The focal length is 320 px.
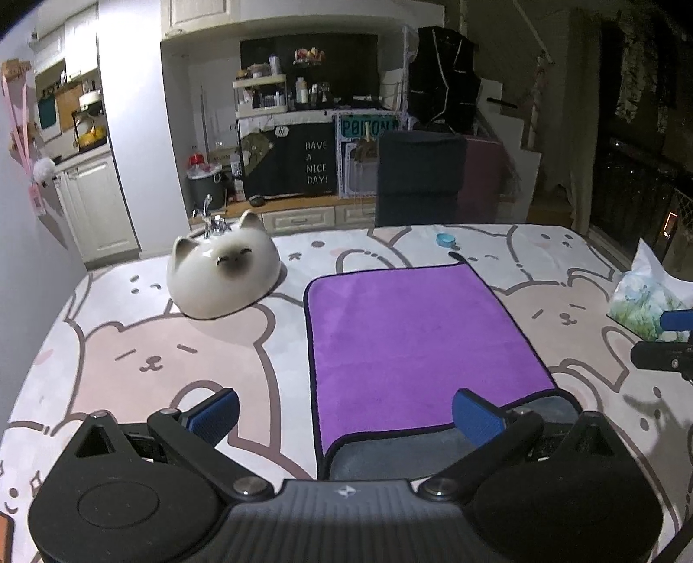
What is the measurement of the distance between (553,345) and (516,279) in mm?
160

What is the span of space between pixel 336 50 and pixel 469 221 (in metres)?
1.539

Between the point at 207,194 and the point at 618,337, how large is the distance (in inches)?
88.38

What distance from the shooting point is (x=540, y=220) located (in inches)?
93.92

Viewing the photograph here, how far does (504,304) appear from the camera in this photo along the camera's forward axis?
0.465 metres

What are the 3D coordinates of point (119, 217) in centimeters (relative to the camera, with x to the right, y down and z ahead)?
(-161.4, -70.6, 181.6)

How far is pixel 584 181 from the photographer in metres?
2.169

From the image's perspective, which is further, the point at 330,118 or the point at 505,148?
the point at 505,148

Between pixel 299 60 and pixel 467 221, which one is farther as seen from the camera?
pixel 467 221

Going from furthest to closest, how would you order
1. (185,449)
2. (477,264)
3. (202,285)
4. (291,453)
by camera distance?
(477,264)
(202,285)
(291,453)
(185,449)

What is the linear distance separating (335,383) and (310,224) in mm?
1938

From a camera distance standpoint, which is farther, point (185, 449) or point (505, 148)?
point (505, 148)

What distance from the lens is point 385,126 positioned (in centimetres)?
179.2

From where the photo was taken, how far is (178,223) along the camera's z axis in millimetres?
1943

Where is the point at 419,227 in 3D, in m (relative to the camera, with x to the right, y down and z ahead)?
(0.156, -0.187, 0.651)

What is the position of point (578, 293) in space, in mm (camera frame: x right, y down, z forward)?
(433, -43, 488)

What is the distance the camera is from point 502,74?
1549 mm

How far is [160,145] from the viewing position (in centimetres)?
156.1

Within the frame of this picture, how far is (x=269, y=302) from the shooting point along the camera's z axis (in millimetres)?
471

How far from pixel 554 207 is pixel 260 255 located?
288.7cm

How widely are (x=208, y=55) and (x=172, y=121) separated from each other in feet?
2.079

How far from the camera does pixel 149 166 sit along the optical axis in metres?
1.626

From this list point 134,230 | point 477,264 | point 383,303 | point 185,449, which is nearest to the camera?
point 185,449
